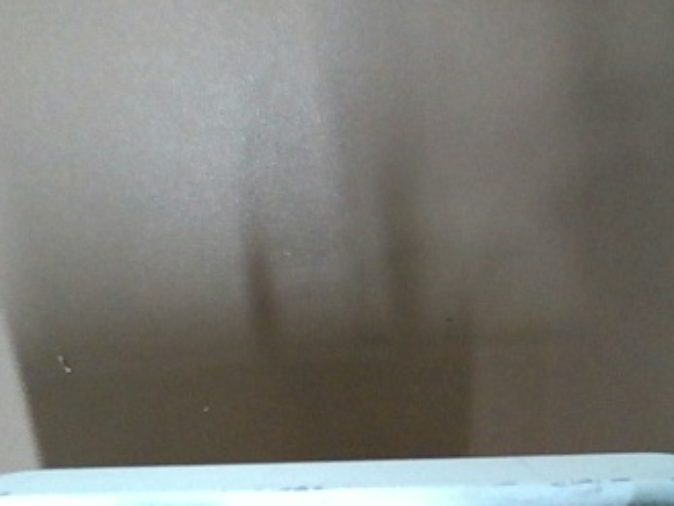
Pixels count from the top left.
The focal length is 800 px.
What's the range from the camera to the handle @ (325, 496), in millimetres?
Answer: roughly 153 millimetres
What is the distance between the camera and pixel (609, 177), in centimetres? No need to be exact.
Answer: roughly 27 centimetres
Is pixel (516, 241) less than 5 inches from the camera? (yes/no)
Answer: no
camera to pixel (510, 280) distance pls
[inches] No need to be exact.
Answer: roughly 11 inches
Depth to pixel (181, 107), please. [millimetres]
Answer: roughly 286 millimetres
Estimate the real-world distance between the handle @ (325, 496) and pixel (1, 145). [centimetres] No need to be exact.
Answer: roughly 20 centimetres
